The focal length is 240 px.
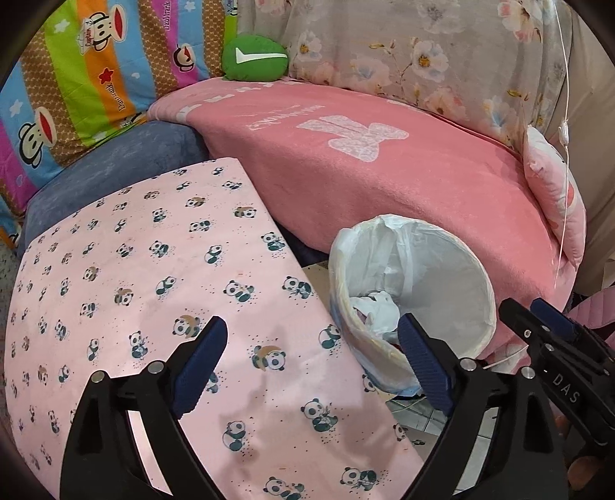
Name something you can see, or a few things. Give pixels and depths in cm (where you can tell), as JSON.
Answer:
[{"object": "striped quilt", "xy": [77, 77]}, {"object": "panda cloth", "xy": [153, 292], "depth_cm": 25.0}]

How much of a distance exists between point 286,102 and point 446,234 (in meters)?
0.628

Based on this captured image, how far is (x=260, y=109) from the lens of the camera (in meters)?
0.591

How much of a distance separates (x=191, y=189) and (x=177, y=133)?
417 mm

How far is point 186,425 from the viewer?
0.522 ft

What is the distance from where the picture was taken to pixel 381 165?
16.23 inches

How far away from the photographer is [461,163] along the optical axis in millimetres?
473

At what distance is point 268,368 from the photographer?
0.696ft

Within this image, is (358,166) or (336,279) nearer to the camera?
(336,279)

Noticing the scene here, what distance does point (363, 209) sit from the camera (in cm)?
42.7

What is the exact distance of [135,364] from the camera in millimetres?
187

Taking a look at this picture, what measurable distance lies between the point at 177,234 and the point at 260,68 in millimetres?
1052

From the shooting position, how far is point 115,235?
0.985ft

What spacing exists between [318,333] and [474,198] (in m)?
0.398

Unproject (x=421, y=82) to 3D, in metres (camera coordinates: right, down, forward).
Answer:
(0.427, -0.663, 0.679)

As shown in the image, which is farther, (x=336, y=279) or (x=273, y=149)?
(x=273, y=149)

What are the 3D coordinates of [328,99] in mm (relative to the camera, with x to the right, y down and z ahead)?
(56, -540, 709)

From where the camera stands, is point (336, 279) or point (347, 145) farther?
point (347, 145)
